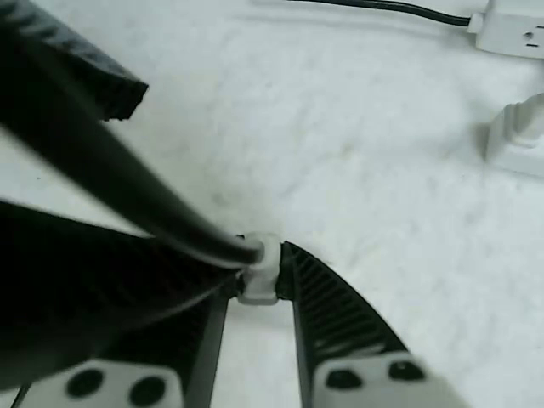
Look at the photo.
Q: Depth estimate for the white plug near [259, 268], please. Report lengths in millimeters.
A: 123 mm.
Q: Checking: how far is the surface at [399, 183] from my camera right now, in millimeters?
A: 209 mm.
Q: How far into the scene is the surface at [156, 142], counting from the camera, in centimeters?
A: 22.8 cm.
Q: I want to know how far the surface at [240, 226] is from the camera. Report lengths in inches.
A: 8.0 in.
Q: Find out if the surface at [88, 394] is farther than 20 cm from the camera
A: No.
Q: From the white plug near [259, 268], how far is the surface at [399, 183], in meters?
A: 0.117 m.
